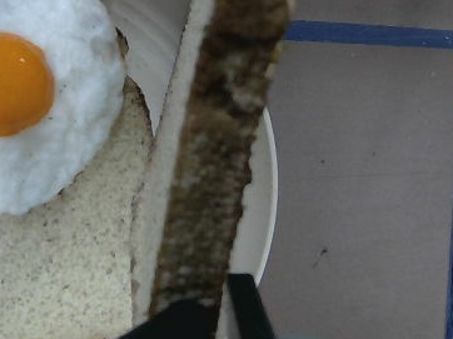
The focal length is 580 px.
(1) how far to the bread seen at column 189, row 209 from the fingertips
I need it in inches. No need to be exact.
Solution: 2
